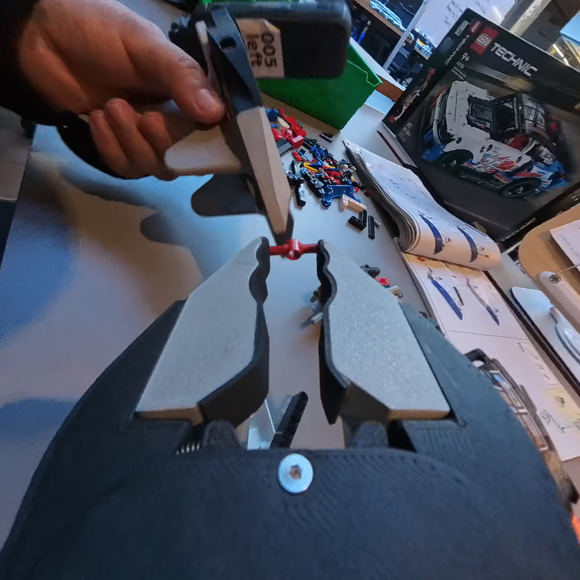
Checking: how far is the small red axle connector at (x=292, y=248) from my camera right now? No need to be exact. 14 cm.
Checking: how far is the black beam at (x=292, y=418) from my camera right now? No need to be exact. 17 cm.
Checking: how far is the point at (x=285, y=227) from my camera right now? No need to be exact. 14 cm.
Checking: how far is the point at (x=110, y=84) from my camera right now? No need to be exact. 17 cm.
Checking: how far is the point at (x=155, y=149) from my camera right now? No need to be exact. 18 cm.
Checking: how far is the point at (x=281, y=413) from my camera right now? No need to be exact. 19 cm.
